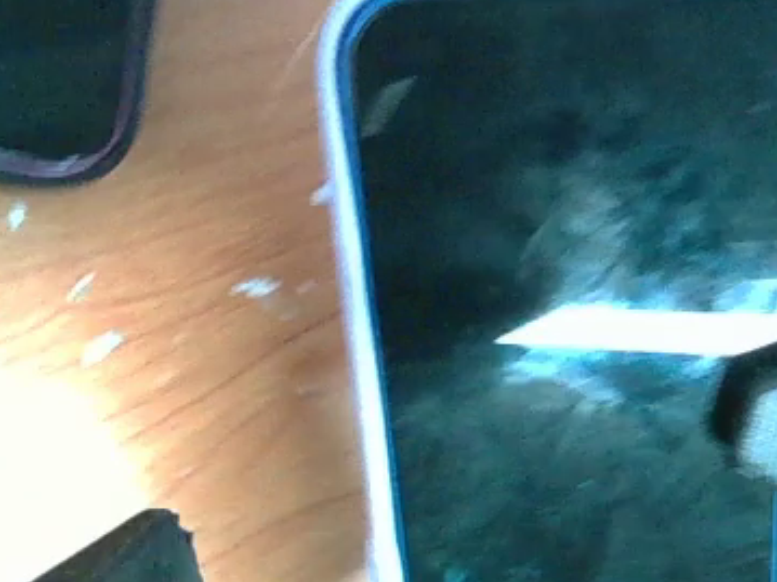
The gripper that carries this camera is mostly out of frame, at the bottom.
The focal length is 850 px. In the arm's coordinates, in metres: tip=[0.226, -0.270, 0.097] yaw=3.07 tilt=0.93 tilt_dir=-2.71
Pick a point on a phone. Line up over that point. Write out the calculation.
Phone: at (565, 146)
Spot straight below the gripper: (124, 431)
Gap right in the image ≈ 0.029 m
Gap up in the image ≈ 0.048 m
Image right, in the arm's axes = (cos(yaw), sin(yaw)) = (cos(3.07), sin(3.07)) = (-0.997, 0.072)
Image up, in the arm's axes = (-sin(yaw), cos(yaw)) = (-0.072, -0.997)
Move = gap right × image right + gap up × image up = 0.029 × (-0.997, 0.072) + 0.048 × (-0.072, -0.997) = (-0.032, -0.046) m
New position = tip + move = (0.226, -0.270) + (-0.032, -0.046) = (0.194, -0.316) m
Distance to move = √((-0.032)² + (-0.046)²) = 0.056 m
Lined up already (within 0.02 m)? 0.056 ≥ 0.02, so no
